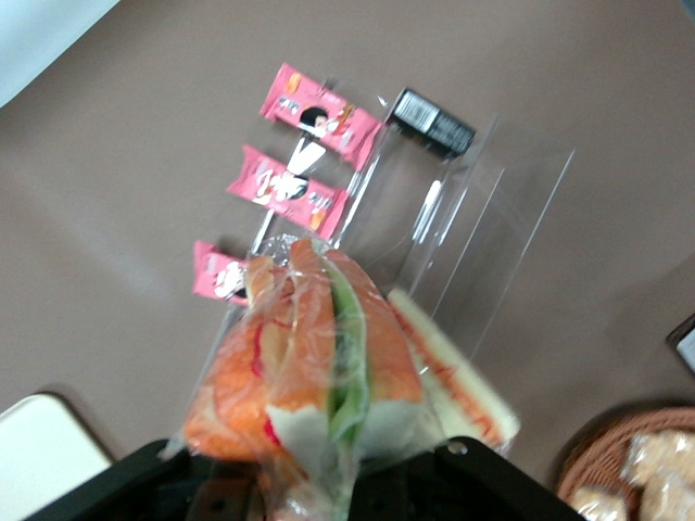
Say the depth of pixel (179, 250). 509 millimetres.
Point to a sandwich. (310, 365)
